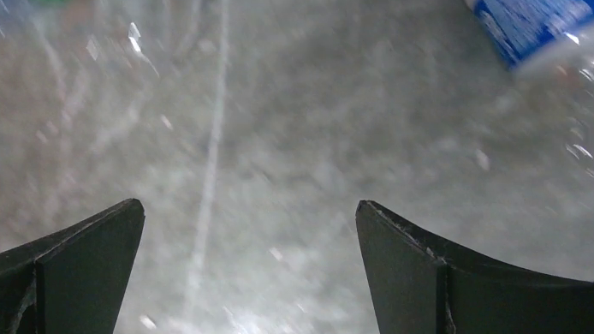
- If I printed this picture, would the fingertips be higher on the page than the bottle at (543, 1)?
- No.
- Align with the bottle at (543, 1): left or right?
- Right.
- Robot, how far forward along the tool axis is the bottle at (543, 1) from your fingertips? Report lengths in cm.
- 7.3cm.
